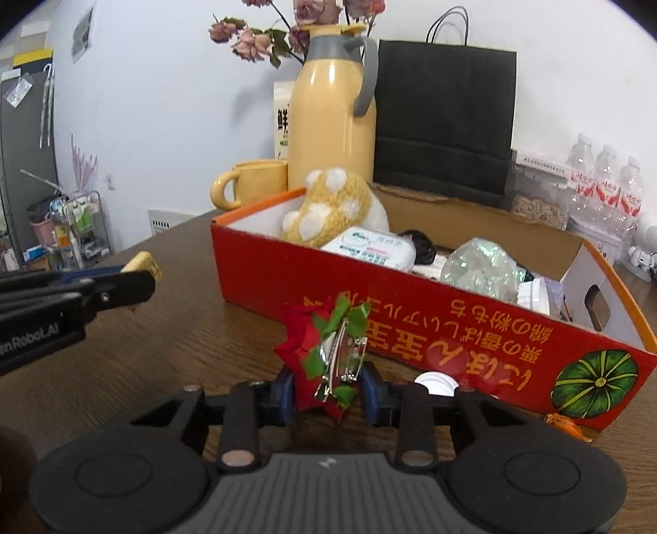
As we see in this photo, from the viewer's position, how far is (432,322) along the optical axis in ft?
0.533

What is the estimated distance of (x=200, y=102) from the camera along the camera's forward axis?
0.751 metres

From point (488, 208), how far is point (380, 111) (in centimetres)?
30.0

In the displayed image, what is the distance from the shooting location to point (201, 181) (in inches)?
35.22

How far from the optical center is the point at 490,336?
5.82 inches

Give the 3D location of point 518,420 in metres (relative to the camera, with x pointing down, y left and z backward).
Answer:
(0.034, -0.052, -0.067)

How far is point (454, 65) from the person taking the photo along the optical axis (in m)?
0.375

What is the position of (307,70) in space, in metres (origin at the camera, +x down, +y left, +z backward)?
(-0.340, 0.032, -0.367)

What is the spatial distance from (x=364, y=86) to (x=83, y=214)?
1570 mm

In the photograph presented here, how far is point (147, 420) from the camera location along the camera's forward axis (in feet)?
0.228

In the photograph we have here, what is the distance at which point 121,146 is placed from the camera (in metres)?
1.019

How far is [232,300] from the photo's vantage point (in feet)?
0.822

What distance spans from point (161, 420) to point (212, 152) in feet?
3.090

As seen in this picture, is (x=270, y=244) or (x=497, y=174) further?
(x=497, y=174)

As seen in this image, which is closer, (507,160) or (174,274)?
(174,274)

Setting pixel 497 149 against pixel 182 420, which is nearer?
pixel 182 420

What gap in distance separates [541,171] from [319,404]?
47.5 centimetres
